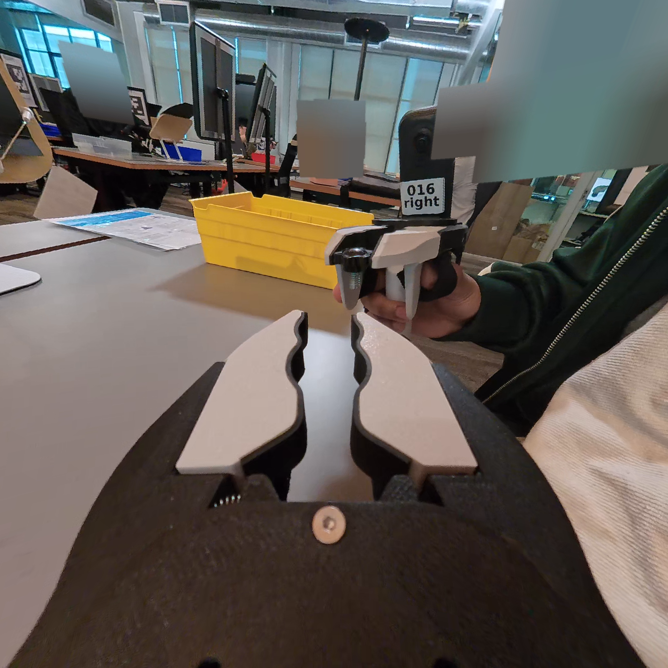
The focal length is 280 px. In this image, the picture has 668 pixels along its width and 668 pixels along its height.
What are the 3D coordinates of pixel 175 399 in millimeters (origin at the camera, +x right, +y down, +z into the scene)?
(-134, 55, 236)

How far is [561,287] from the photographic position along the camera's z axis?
311mm

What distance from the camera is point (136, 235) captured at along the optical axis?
567mm

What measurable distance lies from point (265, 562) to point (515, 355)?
1.177 feet

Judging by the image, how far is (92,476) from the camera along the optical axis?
17.5 cm

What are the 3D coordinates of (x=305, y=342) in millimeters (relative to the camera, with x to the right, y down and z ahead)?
(-13, 4, 122)

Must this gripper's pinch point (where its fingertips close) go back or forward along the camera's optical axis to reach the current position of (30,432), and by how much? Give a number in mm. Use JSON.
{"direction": "forward", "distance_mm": 49}

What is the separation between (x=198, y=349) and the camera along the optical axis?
0.966ft

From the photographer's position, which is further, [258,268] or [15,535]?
[258,268]

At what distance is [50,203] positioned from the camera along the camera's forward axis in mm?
2066

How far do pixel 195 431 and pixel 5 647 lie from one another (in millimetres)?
151

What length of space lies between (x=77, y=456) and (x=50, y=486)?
2.0cm

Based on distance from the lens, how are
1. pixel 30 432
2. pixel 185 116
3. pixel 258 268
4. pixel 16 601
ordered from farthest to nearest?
pixel 185 116 → pixel 258 268 → pixel 30 432 → pixel 16 601

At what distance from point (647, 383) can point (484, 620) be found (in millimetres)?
256

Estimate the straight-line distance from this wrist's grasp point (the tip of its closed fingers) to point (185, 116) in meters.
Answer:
2.90

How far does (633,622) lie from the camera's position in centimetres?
14.7

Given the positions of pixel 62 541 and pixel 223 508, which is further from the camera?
pixel 62 541

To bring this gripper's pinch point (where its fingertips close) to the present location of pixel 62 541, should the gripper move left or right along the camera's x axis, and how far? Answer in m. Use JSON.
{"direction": "left", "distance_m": 0.141}

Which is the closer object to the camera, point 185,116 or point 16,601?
point 16,601

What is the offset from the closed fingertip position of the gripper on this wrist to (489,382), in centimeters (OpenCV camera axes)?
(21.1, 7.4, 23.3)

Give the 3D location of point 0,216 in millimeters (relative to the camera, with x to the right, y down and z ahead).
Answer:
(-3148, -1109, 2646)

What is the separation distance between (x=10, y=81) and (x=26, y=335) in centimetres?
28.4

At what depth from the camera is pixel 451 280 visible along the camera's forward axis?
206 millimetres

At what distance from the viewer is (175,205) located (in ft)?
13.27

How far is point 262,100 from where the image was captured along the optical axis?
1369mm

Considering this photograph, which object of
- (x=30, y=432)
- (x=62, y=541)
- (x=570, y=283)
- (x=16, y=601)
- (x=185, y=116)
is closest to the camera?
(x=16, y=601)

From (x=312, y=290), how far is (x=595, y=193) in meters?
4.57
